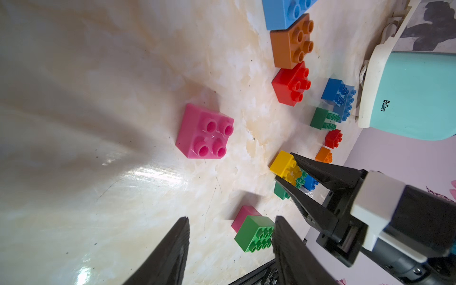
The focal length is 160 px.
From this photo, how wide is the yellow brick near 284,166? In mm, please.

Close to 29 mm.

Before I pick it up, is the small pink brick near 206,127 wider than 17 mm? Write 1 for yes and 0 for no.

1

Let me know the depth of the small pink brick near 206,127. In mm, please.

The small pink brick near 206,127 sits about 98 mm away.

